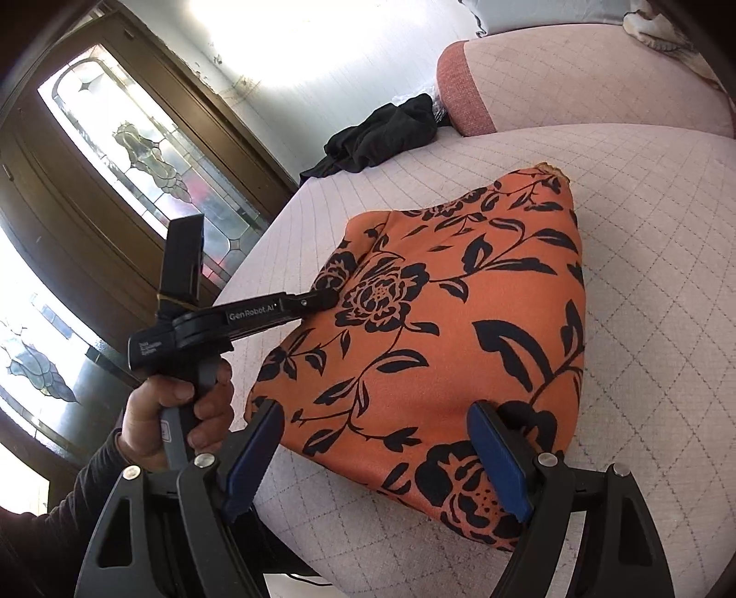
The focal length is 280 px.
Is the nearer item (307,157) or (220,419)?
(220,419)

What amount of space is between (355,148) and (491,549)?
0.639 metres

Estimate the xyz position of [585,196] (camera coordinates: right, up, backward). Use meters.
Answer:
(0.216, 0.129, -0.207)

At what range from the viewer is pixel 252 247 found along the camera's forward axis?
105.4 cm

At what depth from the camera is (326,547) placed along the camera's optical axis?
151mm

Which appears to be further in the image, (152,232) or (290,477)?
(152,232)

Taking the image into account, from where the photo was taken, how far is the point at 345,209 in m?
0.479

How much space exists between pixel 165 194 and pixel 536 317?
1.166 m

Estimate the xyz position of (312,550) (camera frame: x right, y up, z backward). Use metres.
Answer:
(-0.044, -0.163, -0.153)

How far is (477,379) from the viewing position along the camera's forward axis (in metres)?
0.116

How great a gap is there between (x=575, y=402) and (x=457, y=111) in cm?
56.6

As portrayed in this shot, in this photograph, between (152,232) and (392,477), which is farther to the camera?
(152,232)

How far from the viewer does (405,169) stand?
1.521 ft

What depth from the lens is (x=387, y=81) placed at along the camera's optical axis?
2.073 feet

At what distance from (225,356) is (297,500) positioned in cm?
28.2

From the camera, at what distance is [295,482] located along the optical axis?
0.199m

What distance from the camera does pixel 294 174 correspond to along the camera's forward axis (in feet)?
3.659
